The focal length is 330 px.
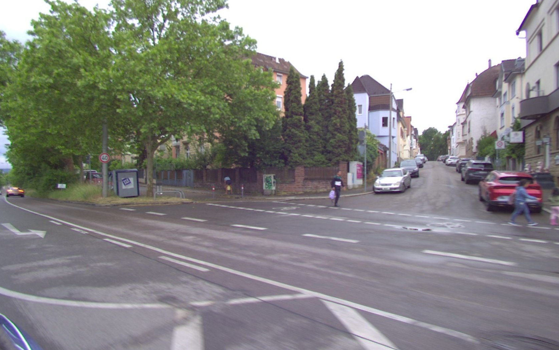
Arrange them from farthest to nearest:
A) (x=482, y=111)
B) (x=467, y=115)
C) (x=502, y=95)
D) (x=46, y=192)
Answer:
1. (x=467, y=115)
2. (x=482, y=111)
3. (x=502, y=95)
4. (x=46, y=192)

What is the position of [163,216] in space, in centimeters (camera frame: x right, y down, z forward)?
(-450, 156, 1313)

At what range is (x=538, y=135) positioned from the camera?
22466 mm

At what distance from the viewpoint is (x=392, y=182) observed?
64.2 feet

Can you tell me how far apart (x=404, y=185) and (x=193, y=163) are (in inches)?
941

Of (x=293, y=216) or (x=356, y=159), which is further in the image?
(x=356, y=159)

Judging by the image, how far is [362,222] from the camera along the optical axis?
10.5m

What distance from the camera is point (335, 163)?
2234 centimetres

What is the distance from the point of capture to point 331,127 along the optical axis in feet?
73.4

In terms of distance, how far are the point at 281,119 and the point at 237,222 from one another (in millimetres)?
13472

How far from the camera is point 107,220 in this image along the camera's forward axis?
1225 centimetres

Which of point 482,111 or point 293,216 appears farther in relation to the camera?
point 482,111

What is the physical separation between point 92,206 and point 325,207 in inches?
516

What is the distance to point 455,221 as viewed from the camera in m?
10.8

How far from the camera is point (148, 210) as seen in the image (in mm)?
15428

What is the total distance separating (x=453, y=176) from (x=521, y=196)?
2216 cm

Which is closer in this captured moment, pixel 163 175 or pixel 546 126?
pixel 546 126

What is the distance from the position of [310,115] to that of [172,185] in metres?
21.4

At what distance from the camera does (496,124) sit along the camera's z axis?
56.5 m

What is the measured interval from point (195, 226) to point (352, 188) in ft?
46.8

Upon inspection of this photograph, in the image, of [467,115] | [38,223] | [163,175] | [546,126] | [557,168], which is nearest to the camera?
[38,223]

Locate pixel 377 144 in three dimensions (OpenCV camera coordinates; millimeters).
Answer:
(10301, -3116, 34657)

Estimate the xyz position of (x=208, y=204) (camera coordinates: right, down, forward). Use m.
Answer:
(-3.68, 1.51, 17.44)
